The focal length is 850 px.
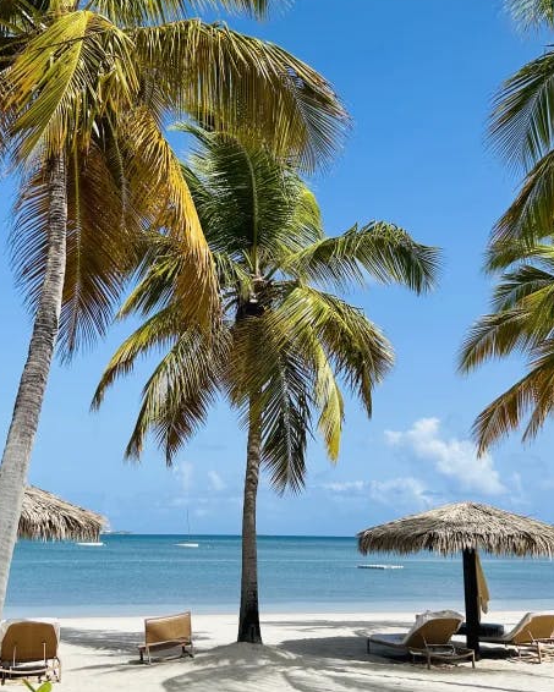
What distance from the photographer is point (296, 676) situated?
9073mm

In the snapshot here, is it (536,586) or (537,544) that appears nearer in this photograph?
(537,544)

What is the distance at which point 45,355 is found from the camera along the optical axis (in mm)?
5597

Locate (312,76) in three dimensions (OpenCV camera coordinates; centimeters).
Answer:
(27, -209, 656)

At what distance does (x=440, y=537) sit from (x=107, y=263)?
237 inches

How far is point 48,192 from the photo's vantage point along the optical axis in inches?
256

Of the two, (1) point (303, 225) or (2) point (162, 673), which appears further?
(1) point (303, 225)

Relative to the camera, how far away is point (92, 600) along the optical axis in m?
31.3

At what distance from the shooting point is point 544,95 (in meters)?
7.65

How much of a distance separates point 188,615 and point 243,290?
4.26 meters

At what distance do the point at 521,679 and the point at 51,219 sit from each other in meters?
7.32

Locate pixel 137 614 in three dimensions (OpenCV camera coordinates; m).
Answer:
(-3.97, 7.62, 24.44)

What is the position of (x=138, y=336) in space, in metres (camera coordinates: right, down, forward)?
(-1.89, -0.13, 11.61)

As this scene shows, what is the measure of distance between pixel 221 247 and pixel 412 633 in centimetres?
556

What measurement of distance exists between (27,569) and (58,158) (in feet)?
158

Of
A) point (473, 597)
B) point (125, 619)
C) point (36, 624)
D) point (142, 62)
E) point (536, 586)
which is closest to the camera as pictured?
point (142, 62)

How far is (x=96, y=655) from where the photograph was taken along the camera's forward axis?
1148 centimetres

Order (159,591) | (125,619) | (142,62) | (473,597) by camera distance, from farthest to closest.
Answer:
1. (159,591)
2. (125,619)
3. (473,597)
4. (142,62)

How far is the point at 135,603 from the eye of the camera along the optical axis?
30.2 meters

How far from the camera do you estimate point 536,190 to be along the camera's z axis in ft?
25.9

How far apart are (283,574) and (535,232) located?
140 ft

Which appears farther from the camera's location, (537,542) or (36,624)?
(537,542)

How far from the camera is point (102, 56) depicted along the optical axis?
237 inches
